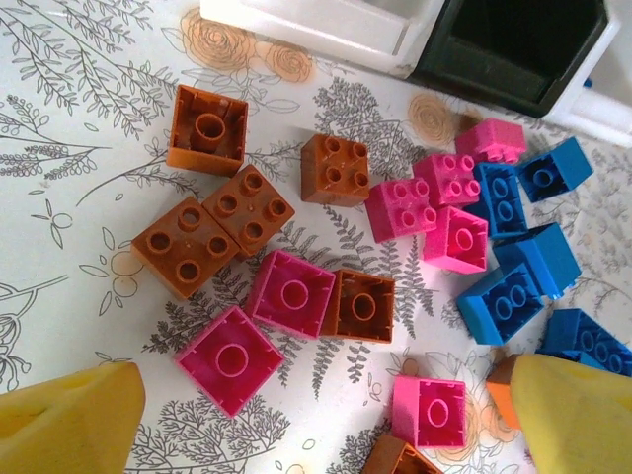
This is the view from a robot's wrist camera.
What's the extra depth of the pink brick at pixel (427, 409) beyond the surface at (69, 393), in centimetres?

11.4cm

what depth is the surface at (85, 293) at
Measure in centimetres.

15.5cm

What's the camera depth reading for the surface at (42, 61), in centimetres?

16.7cm

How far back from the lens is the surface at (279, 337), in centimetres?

18.6cm

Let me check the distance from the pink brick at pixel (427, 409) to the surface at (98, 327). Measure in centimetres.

15.5cm

